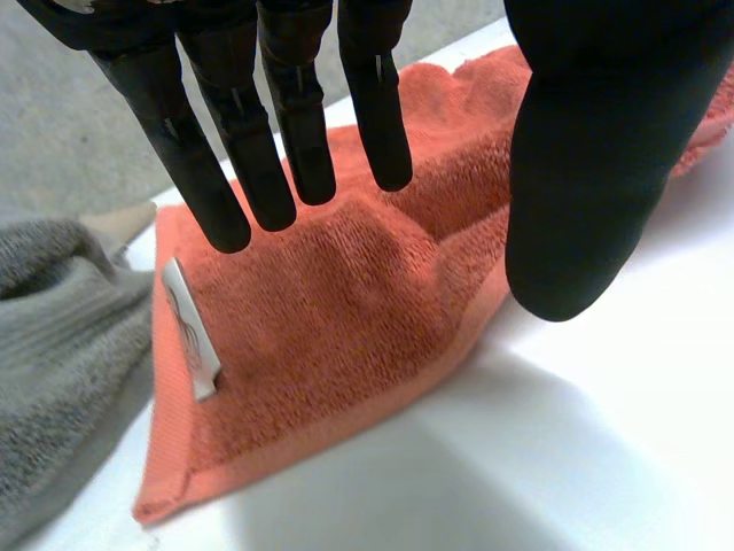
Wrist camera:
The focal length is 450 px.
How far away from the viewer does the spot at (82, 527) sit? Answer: 6.0 in.
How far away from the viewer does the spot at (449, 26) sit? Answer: 31.1 in.
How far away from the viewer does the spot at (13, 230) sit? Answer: 7.9 in.
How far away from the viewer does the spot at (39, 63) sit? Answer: 20.6 in.
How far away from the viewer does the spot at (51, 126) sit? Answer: 21.4 in.
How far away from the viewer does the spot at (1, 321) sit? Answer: 7.2 in.
